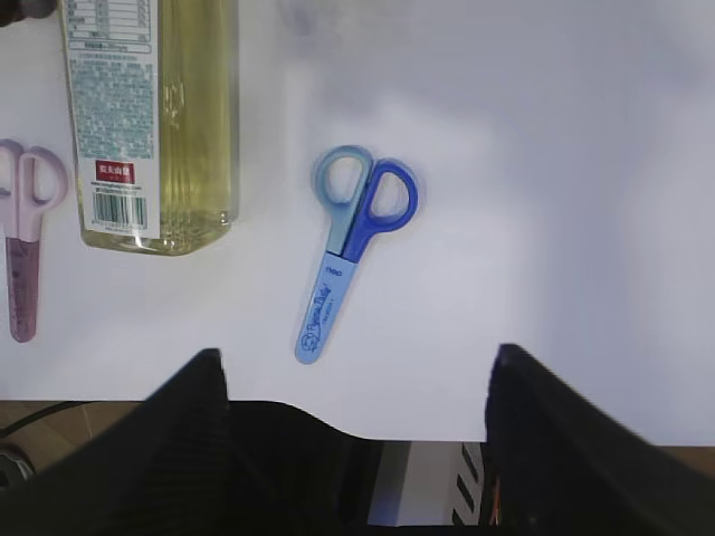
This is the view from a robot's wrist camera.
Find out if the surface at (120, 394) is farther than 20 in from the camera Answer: No.
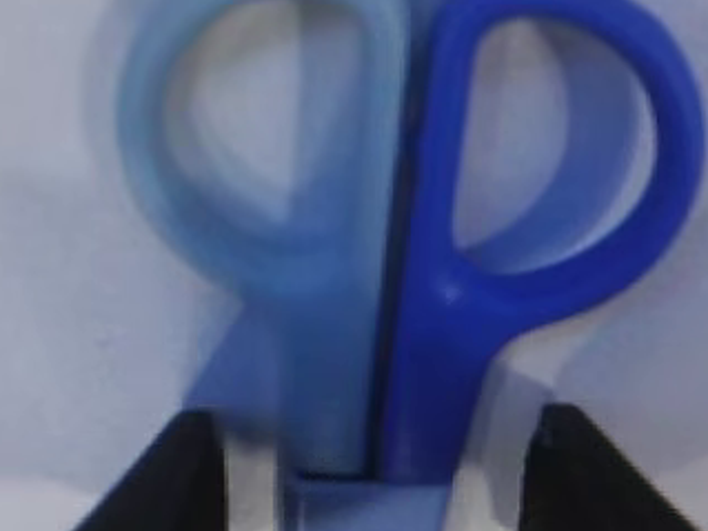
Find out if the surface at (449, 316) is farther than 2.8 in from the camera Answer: Yes.
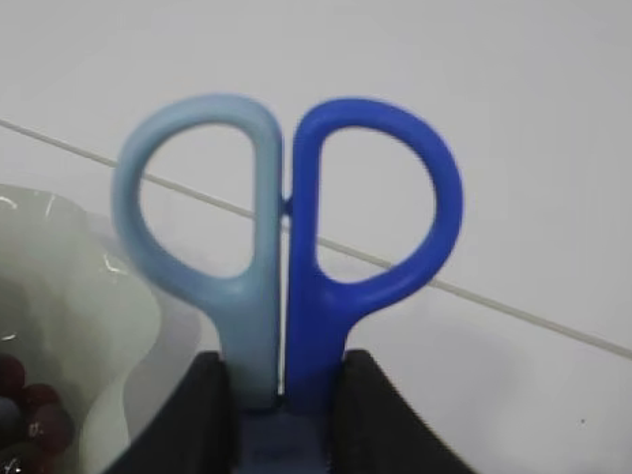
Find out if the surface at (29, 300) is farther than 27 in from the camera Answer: No.
